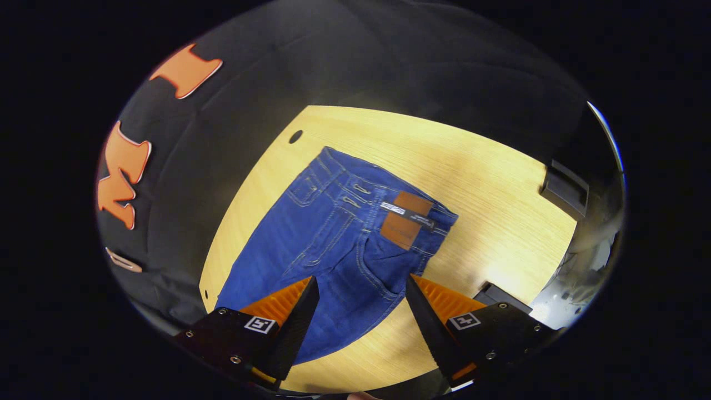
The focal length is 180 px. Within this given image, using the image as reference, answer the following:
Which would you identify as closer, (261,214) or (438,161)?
(438,161)

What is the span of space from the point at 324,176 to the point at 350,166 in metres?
0.054

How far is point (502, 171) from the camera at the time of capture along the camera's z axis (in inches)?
6.80

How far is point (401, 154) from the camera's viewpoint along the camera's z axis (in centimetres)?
26.2

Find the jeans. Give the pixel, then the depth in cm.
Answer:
[333, 239], 23.5 cm

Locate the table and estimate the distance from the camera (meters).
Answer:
(500, 211), 0.160 meters

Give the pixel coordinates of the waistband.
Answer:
[389, 191]

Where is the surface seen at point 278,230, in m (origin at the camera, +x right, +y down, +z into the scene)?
(-0.147, 0.055, 0.307)

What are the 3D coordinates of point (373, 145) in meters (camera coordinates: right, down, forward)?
(0.030, -0.117, 0.295)

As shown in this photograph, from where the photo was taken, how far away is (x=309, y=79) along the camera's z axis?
39.1 centimetres

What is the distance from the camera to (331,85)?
44.5cm

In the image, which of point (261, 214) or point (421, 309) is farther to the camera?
point (261, 214)

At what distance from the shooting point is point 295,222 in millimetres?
291

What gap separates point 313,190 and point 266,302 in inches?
9.34

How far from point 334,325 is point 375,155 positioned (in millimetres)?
298

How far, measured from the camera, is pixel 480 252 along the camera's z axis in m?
0.157

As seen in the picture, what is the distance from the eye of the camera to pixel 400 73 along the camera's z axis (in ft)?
1.313

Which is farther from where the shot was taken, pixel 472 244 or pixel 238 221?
pixel 238 221

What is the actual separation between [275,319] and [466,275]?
7.41 inches

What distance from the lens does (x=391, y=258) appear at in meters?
0.189
